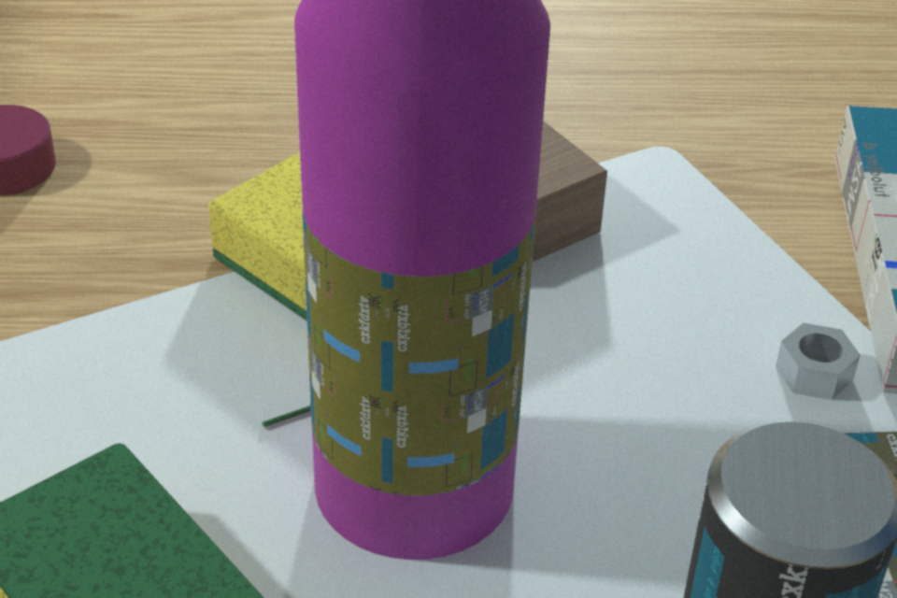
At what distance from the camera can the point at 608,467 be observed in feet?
2.279

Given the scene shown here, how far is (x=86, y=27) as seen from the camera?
0.968 metres

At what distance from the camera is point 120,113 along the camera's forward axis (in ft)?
2.945

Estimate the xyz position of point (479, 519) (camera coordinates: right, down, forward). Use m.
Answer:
(0.013, 0.092, 0.650)

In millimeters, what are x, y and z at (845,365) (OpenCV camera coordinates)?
(185, 31, 725)

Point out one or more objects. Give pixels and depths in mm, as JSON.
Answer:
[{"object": "bolt", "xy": [286, 416], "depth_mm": 709}]

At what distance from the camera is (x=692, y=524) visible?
2.200ft

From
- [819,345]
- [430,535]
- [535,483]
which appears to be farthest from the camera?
[819,345]

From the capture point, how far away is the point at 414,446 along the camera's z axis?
60.7 centimetres

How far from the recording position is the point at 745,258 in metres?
0.810

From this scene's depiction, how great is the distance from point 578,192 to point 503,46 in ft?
0.958

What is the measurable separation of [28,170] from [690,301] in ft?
1.170

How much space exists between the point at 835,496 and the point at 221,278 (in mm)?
369

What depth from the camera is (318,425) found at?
0.635 metres

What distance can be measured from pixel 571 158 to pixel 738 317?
11.9 centimetres

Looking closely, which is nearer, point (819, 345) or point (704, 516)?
point (704, 516)

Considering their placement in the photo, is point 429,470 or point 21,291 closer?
point 429,470

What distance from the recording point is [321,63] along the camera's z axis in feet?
1.675
